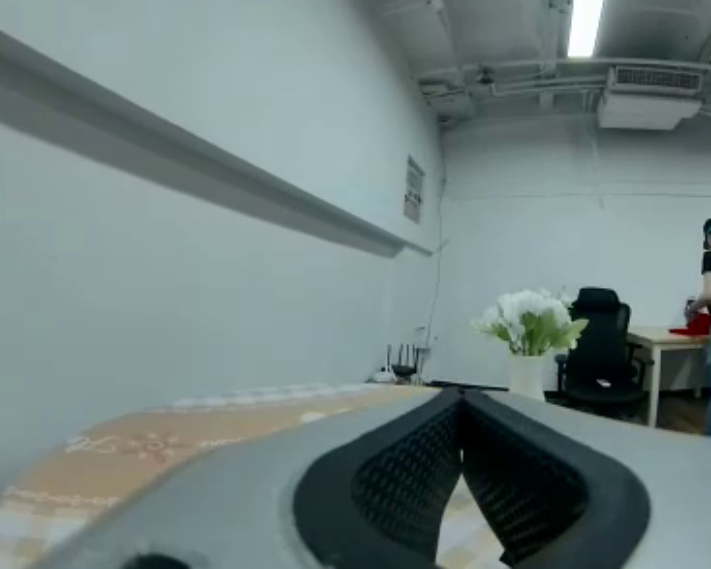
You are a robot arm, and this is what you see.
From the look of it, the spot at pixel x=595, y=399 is 126 cm from the camera.
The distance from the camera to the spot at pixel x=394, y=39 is 179 cm.
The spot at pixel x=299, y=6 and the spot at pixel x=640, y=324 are 336 cm apart.
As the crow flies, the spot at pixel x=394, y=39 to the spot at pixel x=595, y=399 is 286 cm.
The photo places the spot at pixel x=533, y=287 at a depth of 231 cm.
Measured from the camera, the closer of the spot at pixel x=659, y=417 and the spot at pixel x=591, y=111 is the spot at pixel x=659, y=417.
